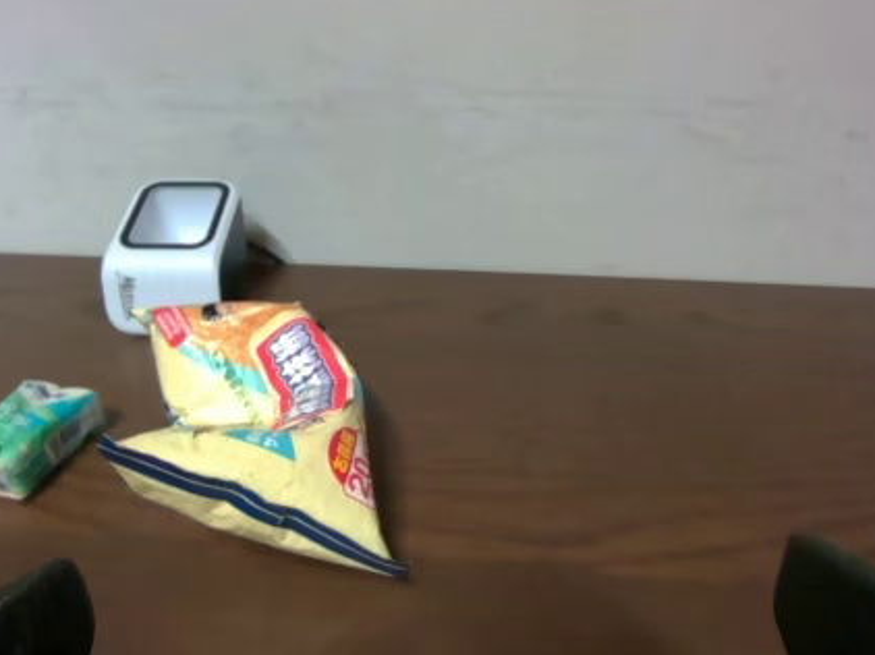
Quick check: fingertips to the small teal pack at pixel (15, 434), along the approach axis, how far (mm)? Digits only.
231
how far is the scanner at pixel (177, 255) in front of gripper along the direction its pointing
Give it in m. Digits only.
0.40
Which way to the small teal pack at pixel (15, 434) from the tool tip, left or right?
left
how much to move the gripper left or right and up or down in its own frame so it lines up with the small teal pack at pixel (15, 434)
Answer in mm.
left by 214; down by 109
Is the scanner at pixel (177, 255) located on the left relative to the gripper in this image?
Yes
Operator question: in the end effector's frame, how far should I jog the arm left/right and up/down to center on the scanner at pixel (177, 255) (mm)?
left by 176; down by 58
